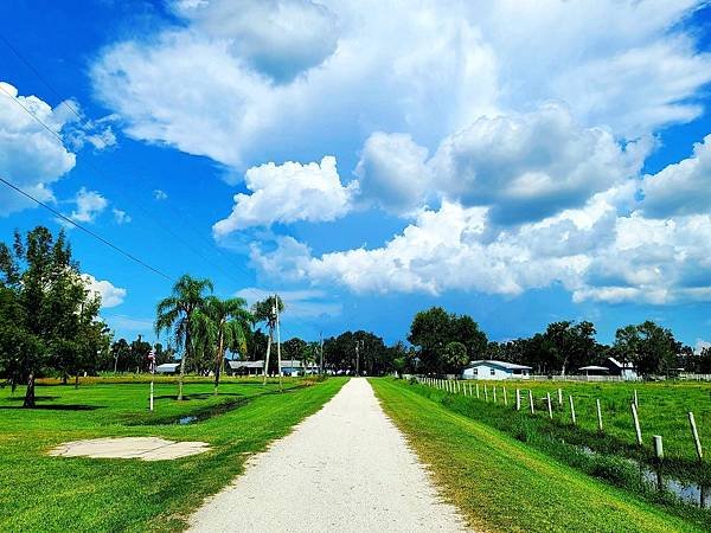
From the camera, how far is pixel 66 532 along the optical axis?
23.0 feet

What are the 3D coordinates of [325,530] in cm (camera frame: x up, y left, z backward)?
(-313, 36, -704)

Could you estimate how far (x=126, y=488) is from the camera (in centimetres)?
943

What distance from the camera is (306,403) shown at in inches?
1318

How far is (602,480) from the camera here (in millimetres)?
14328

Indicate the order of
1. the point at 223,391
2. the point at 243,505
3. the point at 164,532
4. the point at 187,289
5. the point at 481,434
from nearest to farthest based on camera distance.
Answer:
the point at 164,532 → the point at 243,505 → the point at 481,434 → the point at 187,289 → the point at 223,391

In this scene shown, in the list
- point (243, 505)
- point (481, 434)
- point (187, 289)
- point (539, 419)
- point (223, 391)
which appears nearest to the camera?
point (243, 505)

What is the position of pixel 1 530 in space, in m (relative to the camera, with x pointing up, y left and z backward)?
(-3.17, 4.26, -7.14)

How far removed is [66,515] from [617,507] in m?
8.13

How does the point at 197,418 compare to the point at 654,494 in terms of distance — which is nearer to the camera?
the point at 654,494

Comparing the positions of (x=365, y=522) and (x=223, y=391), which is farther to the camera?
(x=223, y=391)

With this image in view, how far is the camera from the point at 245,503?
27.3ft

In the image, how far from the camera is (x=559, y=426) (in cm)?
2400

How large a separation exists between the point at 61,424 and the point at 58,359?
32.8 ft

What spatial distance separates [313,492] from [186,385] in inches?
2590

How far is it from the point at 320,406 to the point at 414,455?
17838 millimetres

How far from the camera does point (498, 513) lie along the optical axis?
791 centimetres

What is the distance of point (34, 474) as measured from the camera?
1071 cm

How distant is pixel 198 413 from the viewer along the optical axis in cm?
2920

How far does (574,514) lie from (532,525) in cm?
122

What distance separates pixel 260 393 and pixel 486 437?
35.4m

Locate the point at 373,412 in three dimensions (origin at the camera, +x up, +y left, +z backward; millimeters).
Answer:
(-6537, -820, -26500)

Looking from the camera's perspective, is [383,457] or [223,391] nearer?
[383,457]
